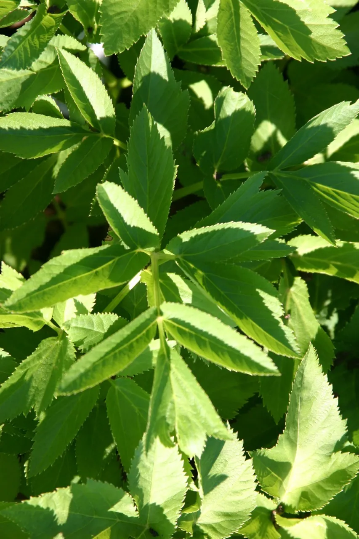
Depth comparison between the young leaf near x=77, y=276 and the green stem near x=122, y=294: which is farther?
the green stem
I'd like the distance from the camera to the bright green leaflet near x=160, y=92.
around 16.7 inches
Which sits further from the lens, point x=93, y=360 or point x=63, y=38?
point x=63, y=38
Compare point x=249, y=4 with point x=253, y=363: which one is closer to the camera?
point x=253, y=363
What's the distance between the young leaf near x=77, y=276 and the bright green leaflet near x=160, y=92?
around 5.2 inches
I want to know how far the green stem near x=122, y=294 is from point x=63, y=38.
around 6.5 inches
